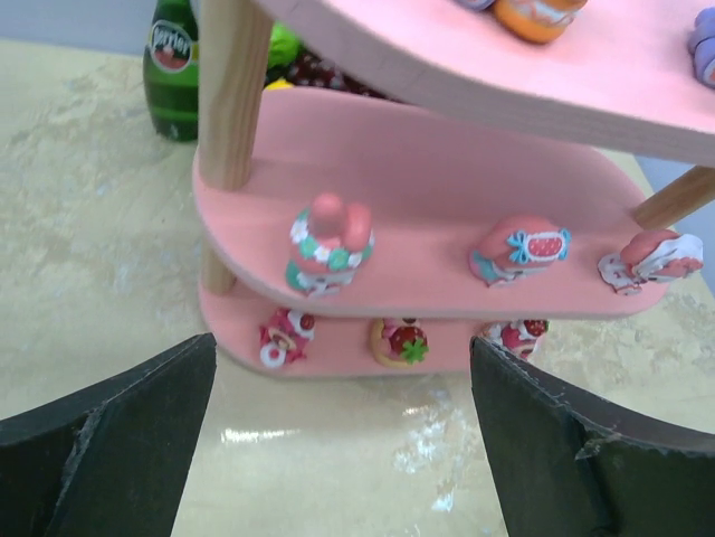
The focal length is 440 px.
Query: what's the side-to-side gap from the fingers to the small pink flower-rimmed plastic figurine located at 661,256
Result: Right: 20.7 centimetres
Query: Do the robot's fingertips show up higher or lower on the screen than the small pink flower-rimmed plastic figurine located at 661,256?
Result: Lower
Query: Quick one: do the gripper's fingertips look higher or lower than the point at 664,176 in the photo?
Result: Lower
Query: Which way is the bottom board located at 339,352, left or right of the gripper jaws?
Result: Left
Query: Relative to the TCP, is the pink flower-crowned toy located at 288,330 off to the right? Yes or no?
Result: No
